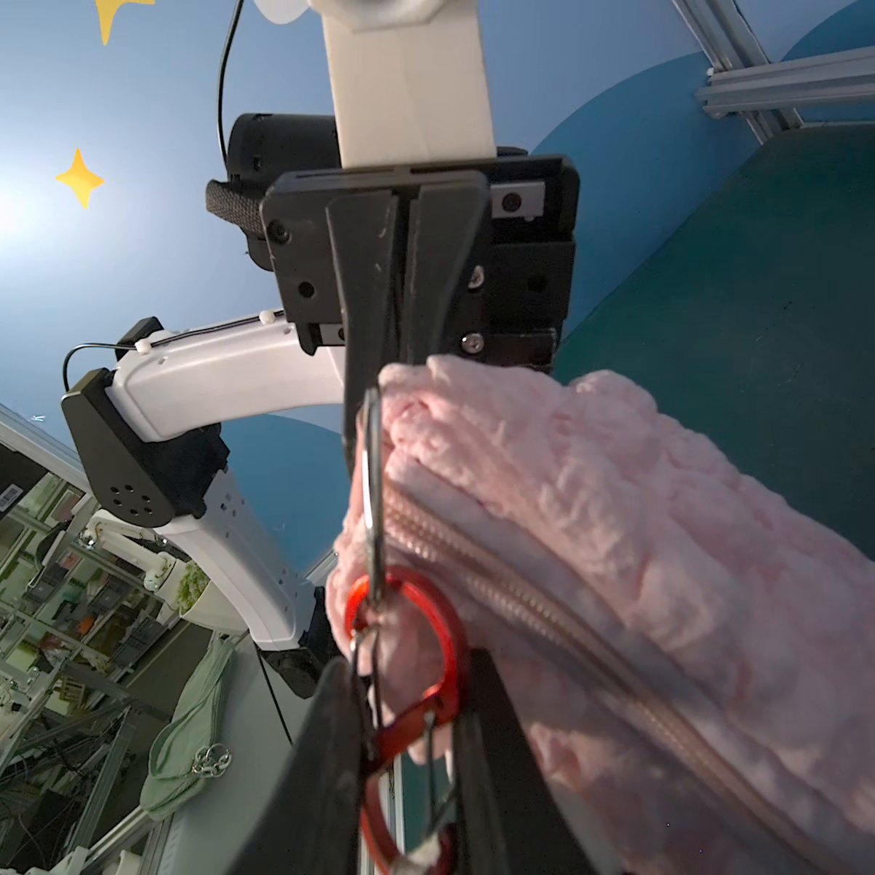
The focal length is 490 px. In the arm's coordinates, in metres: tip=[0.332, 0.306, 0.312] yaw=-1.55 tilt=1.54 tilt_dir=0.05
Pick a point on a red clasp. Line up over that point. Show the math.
Red clasp: pixel (445, 697)
Spot straight below the gripper: below the image
Gap right in the image ≈ 0.020 m
Gap up in the image ≈ -0.011 m, after correcting for the viewing angle (in raw pixels, the point is above the landing spot)
Image right, in the arm's axes = (cos(yaw), sin(yaw)) = (cos(-1.55), sin(-1.55)) = (0.021, -1.000)
Image up, in the arm's axes = (-sin(yaw), cos(yaw)) = (1.000, 0.021)
Move = gap right × image right + gap up × image up = 0.020 × (0.021, -1.000) + (-0.011) × (1.000, 0.021) = (-0.011, -0.020) m
New position = tip + move = (0.332, 0.306) + (-0.011, -0.020) = (0.321, 0.286) m
Length of the move = √((-0.011)² + (-0.020)²) = 0.023 m
Lined up already (within 0.02 m)? 0.023 ≥ 0.02, so no
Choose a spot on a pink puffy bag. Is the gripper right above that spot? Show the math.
Pink puffy bag: pixel (771, 712)
Spot straight below the gripper: below the image
Gap right in the image ≈ 0.053 m
Gap up in the image ≈ -0.009 m, after correcting for the viewing angle (in raw pixels, the point is above the landing spot)
Image right, in the arm's axes = (cos(yaw), sin(yaw)) = (cos(-1.55), sin(-1.55)) = (0.021, -1.000)
Image up, in the arm's axes = (-sin(yaw), cos(yaw)) = (1.000, 0.021)
Move = gap right × image right + gap up × image up = 0.053 × (0.021, -1.000) + (-0.009) × (1.000, 0.021) = (-0.008, -0.053) m
New position = tip + move = (0.332, 0.306) + (-0.008, -0.053) = (0.324, 0.253) m
Length of the move = √((-0.008)² + (-0.053)²) = 0.054 m
Lined up (within 0.02 m)? 0.054 ≥ 0.02, so no
